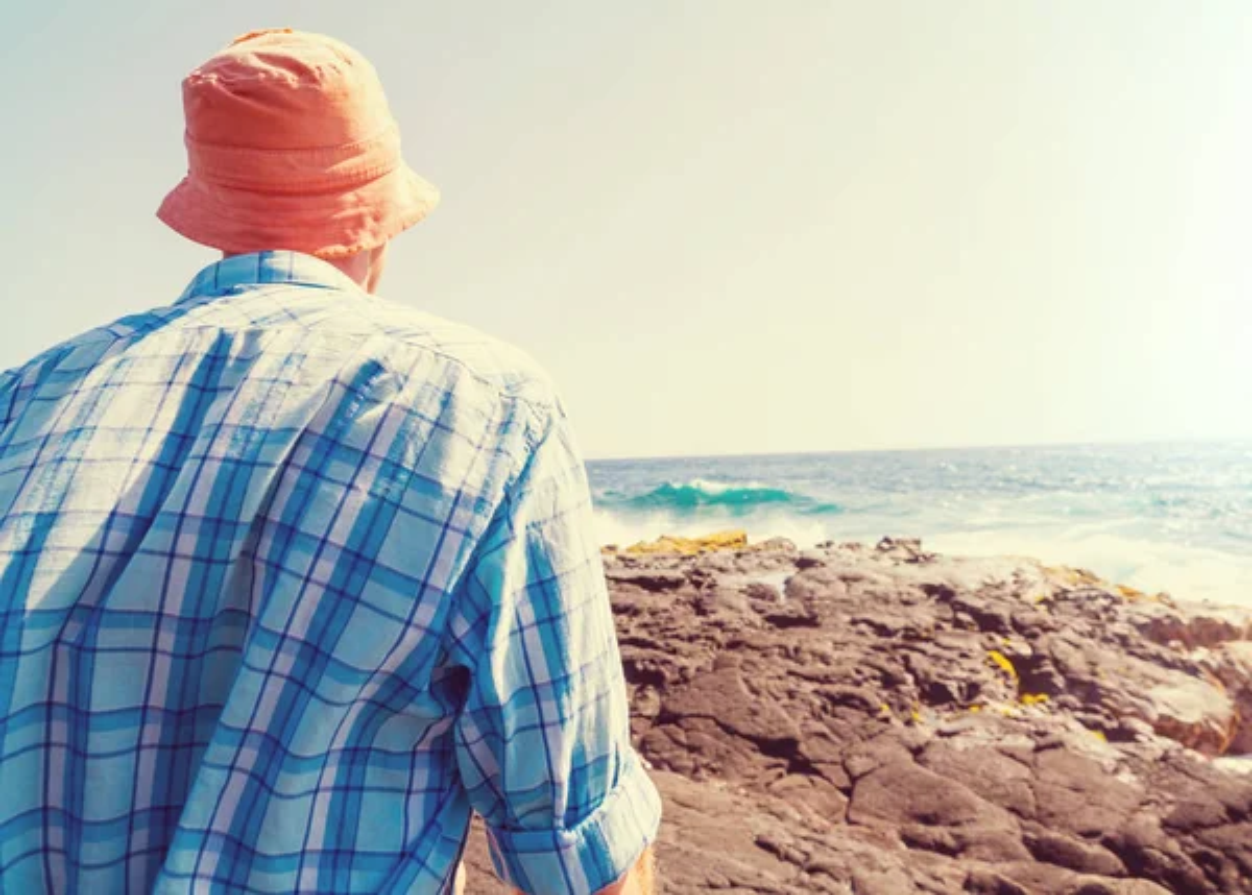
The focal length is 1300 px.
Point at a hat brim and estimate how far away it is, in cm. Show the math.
Location: (299, 215)
Edges: (161, 220), (432, 209)
Span in the image = sqrt((432 - 161)^2 + (220 - 209)^2) = 271 px
Real span ≈ 28.4 cm
Distance = focal length * real span / span in the image = 1300 * 28.4 / 271 = 136.2 cm
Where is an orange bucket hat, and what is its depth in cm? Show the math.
Location: (293, 151)
Edges: (184, 107), (432, 207)
Span in the image = sqrt((432 - 184)^2 + (207 - 107)^2) = 267 px
Real span ≈ 27.7 cm
Distance = focal length * real span / span in the image = 1300 * 27.7 / 267 = 134.9 cm
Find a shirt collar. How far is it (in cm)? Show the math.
Location: (266, 274)
Edges: (190, 282), (351, 278)
Span in the image = sqrt((351 - 190)^2 + (282 - 278)^2) = 161 px
Real span ≈ 16.1 cm
Distance = focal length * real span / span in the image = 1300 * 16.1 / 161 = 130.0 cm
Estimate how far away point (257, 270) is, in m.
1.293
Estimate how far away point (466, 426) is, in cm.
115.9
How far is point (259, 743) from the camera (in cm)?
112.5
